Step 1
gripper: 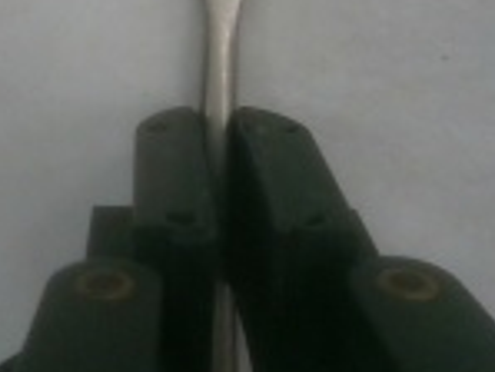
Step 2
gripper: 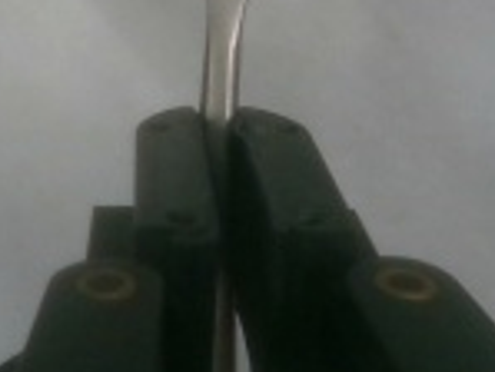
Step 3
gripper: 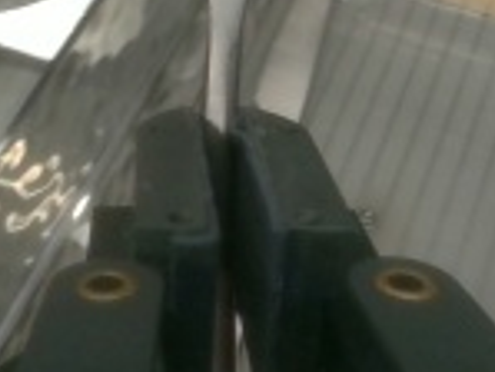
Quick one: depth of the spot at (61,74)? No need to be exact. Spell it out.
twenty-four centimetres
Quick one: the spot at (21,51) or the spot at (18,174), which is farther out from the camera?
the spot at (21,51)
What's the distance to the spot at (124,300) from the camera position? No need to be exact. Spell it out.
seven centimetres
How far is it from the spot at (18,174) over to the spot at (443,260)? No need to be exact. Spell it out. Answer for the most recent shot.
sixteen centimetres
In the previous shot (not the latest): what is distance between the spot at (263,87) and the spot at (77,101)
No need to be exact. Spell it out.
four centimetres
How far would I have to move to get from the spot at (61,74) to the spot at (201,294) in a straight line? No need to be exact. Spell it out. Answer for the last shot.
eighteen centimetres
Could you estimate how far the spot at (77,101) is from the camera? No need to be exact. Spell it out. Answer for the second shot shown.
fifteen centimetres
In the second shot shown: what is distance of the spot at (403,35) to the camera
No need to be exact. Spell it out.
fifteen centimetres
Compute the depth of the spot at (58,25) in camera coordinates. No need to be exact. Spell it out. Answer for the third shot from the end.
eleven centimetres
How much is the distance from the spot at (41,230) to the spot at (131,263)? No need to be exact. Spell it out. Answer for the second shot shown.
eight centimetres
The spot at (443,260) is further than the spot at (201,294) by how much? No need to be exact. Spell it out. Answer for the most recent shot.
twenty-one centimetres
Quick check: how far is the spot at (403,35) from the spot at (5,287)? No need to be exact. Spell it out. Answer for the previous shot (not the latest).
ten centimetres
